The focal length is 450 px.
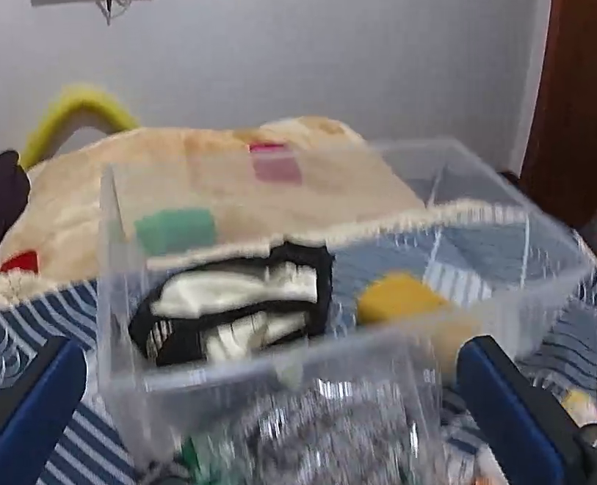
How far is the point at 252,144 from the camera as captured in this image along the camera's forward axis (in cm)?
80.3

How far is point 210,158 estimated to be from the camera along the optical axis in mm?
275

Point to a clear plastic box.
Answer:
[544,282]

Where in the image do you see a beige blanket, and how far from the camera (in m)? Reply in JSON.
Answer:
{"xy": [214, 172], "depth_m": 0.280}

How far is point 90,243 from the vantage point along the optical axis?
0.529 meters

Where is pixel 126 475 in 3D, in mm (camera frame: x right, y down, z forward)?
(-79, 112, 183)

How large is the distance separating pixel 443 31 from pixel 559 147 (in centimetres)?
83.6

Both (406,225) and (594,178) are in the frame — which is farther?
(594,178)

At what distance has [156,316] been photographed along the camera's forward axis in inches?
8.16

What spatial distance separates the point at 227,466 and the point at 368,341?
0.077m

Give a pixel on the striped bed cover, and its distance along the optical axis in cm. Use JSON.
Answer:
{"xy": [96, 480], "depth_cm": 17.7}

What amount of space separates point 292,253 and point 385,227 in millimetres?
100

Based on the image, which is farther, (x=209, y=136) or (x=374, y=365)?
(x=209, y=136)

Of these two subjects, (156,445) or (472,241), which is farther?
(472,241)

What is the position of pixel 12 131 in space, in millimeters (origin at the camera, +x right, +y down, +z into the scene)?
(-967, -365, 1274)

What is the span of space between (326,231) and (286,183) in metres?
0.054

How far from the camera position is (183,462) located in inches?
7.65

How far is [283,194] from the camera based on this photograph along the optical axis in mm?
307

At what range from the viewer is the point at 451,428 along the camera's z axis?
219mm

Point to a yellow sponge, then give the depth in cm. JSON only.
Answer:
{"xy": [401, 301], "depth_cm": 24.5}

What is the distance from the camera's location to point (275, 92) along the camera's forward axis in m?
1.601

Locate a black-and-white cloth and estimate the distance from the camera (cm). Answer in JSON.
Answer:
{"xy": [236, 308], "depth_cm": 20.8}
